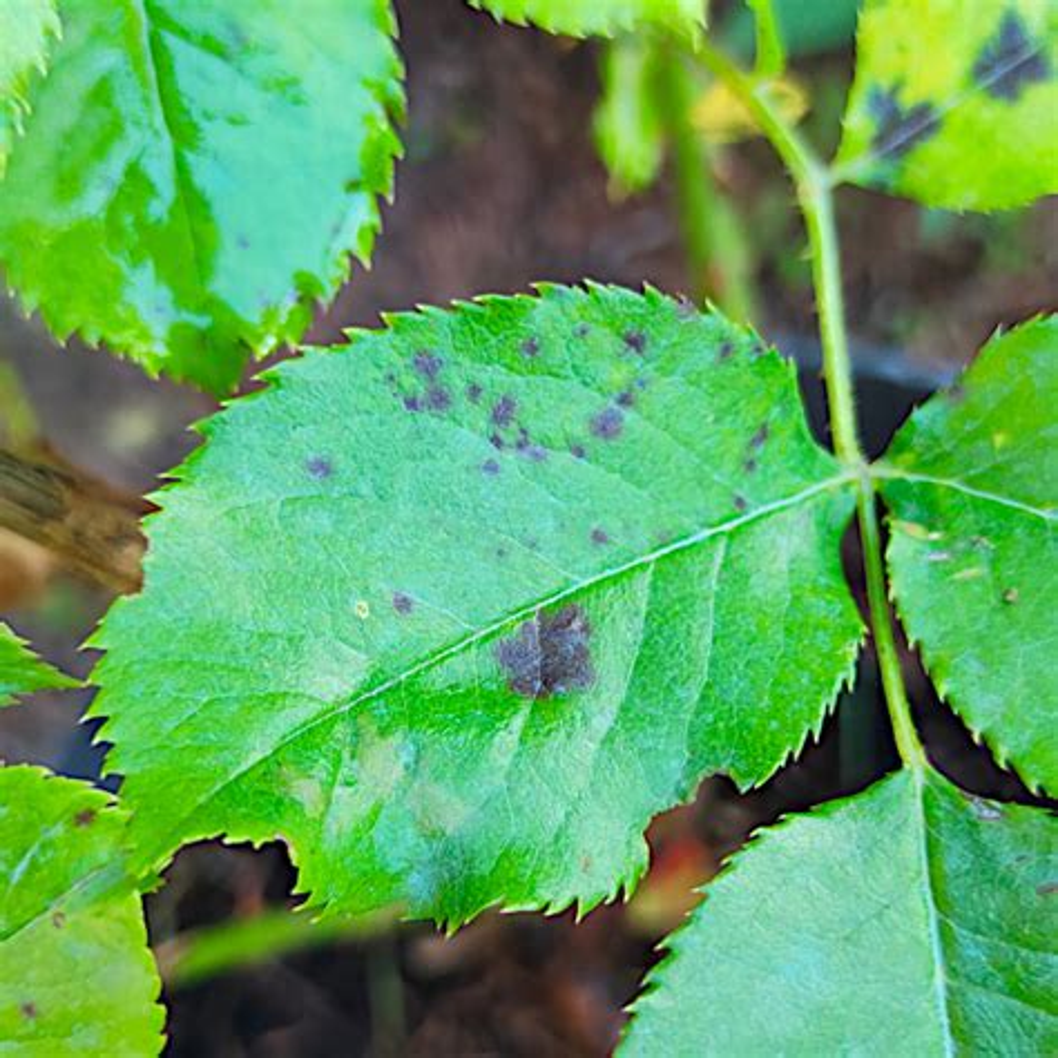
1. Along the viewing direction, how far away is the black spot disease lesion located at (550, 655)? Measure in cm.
12.7 cm
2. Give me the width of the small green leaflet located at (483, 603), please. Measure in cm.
3.7 cm
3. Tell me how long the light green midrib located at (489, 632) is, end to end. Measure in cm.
4.8 cm
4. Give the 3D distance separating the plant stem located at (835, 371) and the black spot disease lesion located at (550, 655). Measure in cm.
3.1 cm
